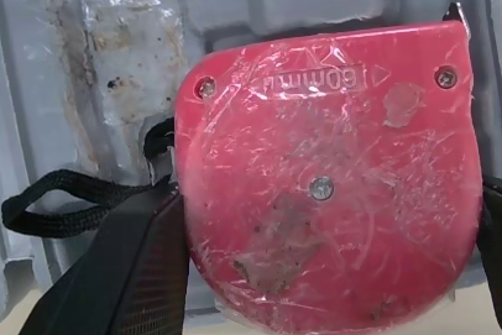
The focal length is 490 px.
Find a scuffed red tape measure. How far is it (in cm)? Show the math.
Position in the image: (328, 167)
Opposite edges: (315, 36), (348, 334)
Size in the image = sqrt((348 - 315)^2 + (334 - 36)^2) = 300 px
True size ≈ 5.6 cm
Depth = focal length * true size / size in the image = 490 * 5.6 / 300 = 9.1 cm
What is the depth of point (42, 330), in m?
0.060
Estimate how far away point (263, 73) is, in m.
0.091
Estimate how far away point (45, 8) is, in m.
0.130
